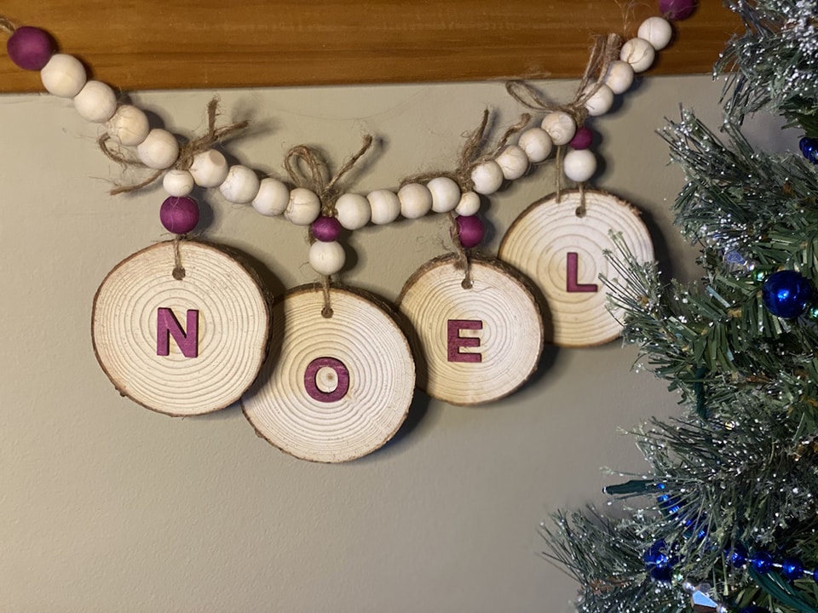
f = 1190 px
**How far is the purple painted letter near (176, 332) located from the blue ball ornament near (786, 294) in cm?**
31.9

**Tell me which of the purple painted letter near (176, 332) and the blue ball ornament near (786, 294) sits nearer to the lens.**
blue ball ornament

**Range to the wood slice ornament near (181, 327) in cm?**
64.3

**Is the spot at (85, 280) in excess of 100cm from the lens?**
No

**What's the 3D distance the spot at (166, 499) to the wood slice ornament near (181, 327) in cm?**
10.6

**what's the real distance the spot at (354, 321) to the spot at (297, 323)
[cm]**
3.2

